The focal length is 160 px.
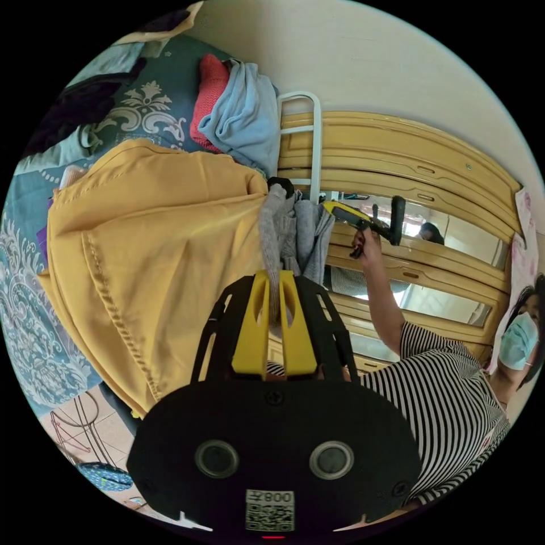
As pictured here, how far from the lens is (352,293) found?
1.213m

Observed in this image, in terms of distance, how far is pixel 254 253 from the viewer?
0.372 m

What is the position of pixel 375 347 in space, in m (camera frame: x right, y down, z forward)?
(0.904, 0.624, 1.191)

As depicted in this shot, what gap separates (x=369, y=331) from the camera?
116.1 cm

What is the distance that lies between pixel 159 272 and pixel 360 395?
0.233 m

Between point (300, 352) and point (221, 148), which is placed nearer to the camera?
point (300, 352)

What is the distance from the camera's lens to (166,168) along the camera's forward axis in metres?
0.142

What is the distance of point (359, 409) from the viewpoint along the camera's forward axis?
4.1 cm

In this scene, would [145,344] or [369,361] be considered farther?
[369,361]

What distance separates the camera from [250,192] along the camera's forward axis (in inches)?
12.94

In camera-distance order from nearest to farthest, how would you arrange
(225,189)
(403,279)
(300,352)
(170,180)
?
(300,352) < (170,180) < (225,189) < (403,279)

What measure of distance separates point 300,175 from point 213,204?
3.161 feet

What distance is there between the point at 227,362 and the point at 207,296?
0.769 feet

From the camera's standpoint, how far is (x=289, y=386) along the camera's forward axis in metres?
0.051

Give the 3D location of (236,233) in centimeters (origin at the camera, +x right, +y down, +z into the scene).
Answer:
(-7.8, -9.1, 31.1)

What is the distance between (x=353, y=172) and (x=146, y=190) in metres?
1.121

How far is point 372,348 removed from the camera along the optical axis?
1199mm

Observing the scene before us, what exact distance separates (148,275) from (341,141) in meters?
1.218

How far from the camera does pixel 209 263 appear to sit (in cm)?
26.4

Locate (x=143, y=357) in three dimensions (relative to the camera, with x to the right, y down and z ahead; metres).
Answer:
(-0.192, 0.117, 0.168)

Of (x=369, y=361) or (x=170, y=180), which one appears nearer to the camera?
(x=170, y=180)

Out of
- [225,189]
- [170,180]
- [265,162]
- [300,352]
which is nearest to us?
[300,352]

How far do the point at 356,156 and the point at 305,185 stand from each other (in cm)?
42.5
